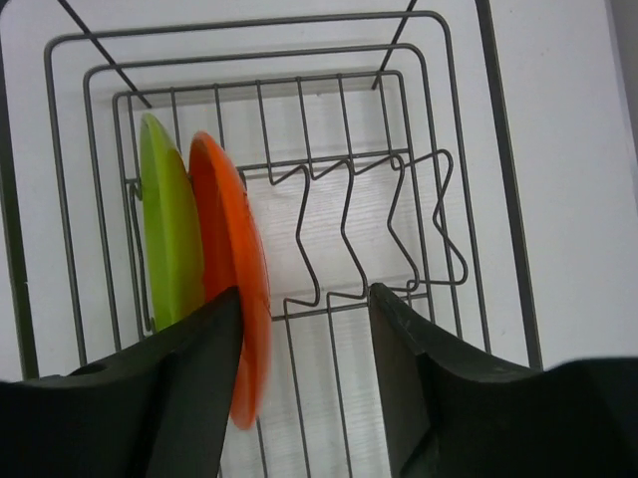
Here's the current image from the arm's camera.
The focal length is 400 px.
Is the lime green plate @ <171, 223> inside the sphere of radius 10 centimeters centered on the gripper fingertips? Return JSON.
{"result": true}
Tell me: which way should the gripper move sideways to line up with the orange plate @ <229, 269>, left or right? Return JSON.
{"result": "left"}
